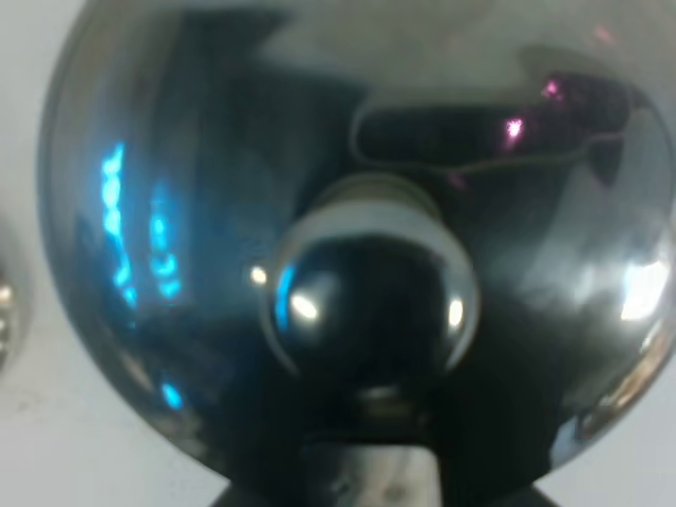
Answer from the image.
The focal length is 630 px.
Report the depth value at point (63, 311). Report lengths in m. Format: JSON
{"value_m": 0.207}
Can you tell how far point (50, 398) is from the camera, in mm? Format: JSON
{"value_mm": 224}
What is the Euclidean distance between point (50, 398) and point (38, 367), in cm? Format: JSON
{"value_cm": 1.2}
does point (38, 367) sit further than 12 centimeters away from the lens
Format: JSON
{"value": true}
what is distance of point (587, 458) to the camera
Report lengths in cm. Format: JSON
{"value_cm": 23.3}
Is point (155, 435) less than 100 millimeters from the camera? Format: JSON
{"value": false}
